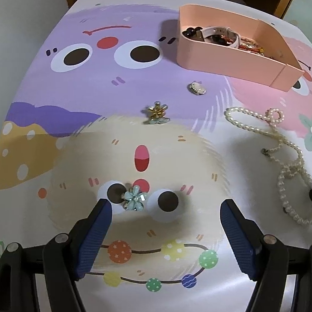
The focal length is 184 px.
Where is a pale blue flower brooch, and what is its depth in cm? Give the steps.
Pixel: (134, 197)
Edge pixels: (130, 210), (137, 185)
Span in the image = √((137 - 130)² + (210 - 185)²) = 26 px
Real span ≈ 2.3 cm
Depth = focal length × real span / span in the image = 184 × 2.3 / 26 = 16.3 cm
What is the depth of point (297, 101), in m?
0.22
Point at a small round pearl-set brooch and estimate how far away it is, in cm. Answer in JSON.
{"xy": [196, 88], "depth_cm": 19.9}
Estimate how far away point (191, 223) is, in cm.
14.9
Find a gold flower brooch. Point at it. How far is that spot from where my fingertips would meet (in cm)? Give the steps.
Where the fingertips would meet: pixel (163, 202), depth ≈ 13.1 cm
Gold flower brooch: pixel (156, 113), depth ≈ 17.2 cm
Forward = object depth - fingertip depth = 17.2 - 13.1 = 4.1 cm
Right of the fingertips ≈ -0.6 cm
Down from the fingertips ≈ -7.4 cm
Total distance = √(forward² + right² + down²) = √(4.1² + (-0.6)² + (-7.4)²) = 8.5 cm
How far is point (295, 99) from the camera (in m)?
0.22
